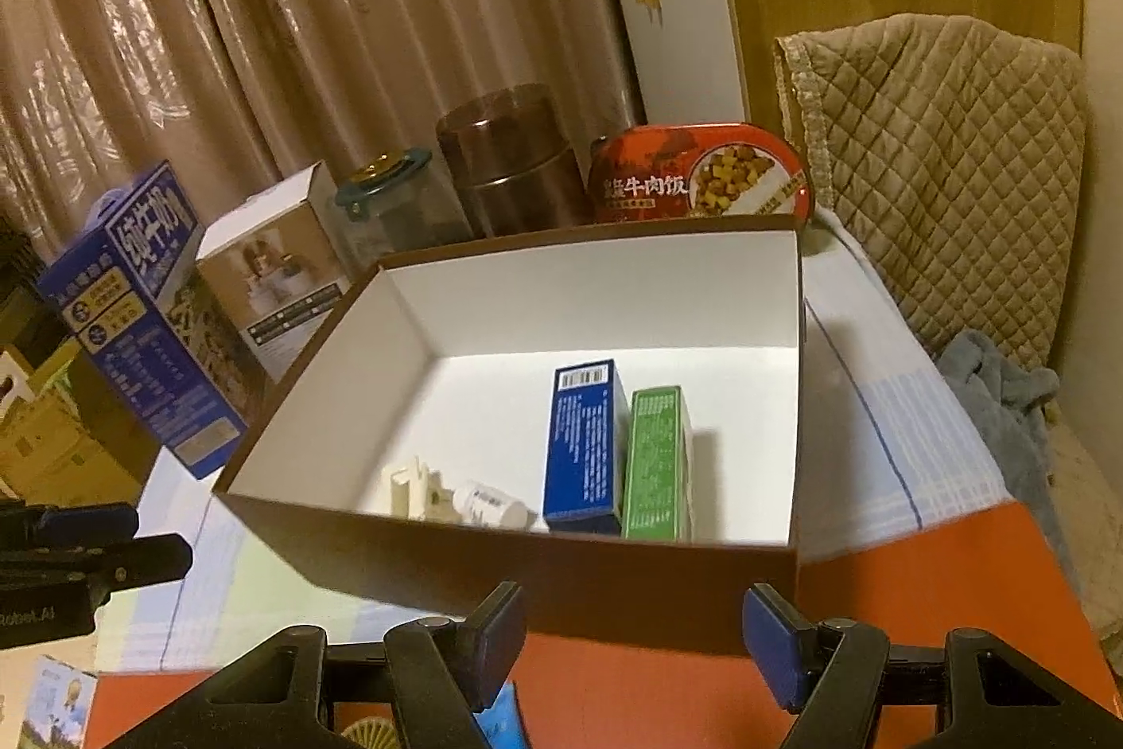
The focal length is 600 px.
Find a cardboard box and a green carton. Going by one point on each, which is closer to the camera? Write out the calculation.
Cardboard box: at (439, 360), depth ~ 52.6 cm
Green carton: at (656, 505), depth ~ 30.8 cm
Compare the depths: 30.8 < 52.6
Closer: green carton
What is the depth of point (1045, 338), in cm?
70.1
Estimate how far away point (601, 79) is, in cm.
120.8
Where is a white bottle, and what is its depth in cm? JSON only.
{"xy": [487, 508], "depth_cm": 36.8}
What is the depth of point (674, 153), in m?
0.482
